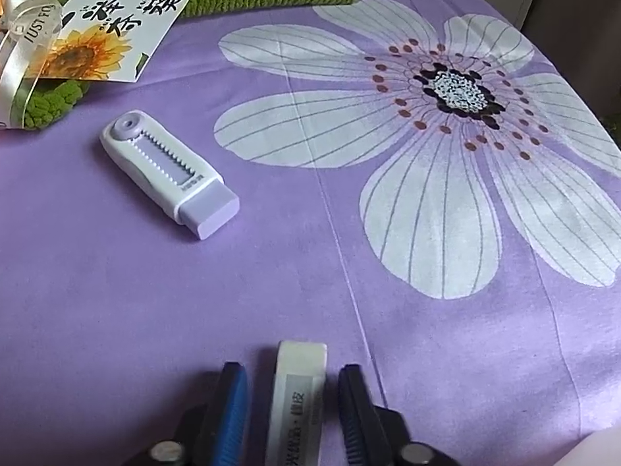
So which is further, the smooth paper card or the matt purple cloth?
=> The smooth paper card
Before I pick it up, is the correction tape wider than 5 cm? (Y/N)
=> N
